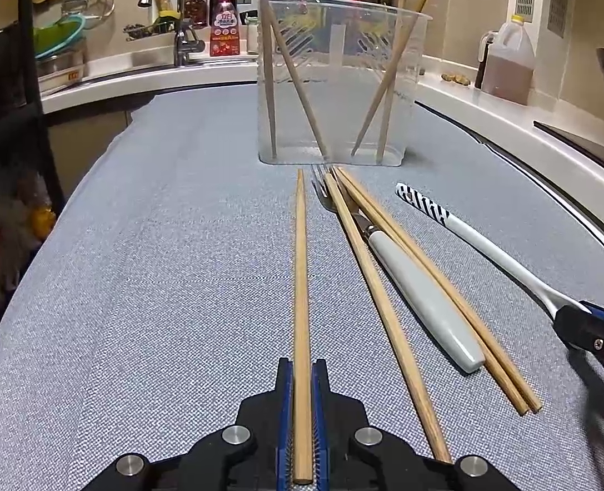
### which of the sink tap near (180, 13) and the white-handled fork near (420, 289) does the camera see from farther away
sink tap

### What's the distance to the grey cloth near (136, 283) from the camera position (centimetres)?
16.5

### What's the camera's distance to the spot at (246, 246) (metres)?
0.197

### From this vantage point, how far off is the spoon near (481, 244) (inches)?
8.1

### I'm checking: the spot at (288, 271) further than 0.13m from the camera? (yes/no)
yes

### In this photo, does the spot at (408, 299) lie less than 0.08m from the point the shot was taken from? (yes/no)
no

